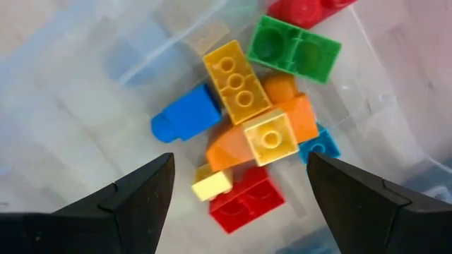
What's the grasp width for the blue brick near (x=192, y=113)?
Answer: That'd be about 3.1 cm.
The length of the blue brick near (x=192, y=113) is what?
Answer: Estimated 5.7 cm.
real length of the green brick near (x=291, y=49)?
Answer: I'd put the green brick near (x=291, y=49) at 6.3 cm.
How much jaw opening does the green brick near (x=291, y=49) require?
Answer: Around 3.3 cm, I'd say.
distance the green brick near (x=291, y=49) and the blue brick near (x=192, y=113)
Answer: Roughly 8.9 cm.
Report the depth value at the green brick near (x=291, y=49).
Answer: I'd estimate 16.7 cm.
